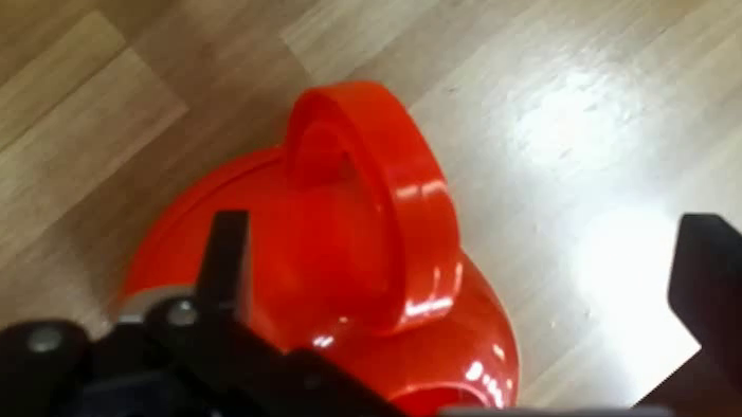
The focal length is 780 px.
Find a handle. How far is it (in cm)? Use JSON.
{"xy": [350, 126], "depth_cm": 18.1}
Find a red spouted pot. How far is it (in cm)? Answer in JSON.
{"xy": [369, 290], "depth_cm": 19.3}
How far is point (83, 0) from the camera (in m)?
0.207
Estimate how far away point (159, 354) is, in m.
0.110
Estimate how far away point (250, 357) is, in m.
0.102
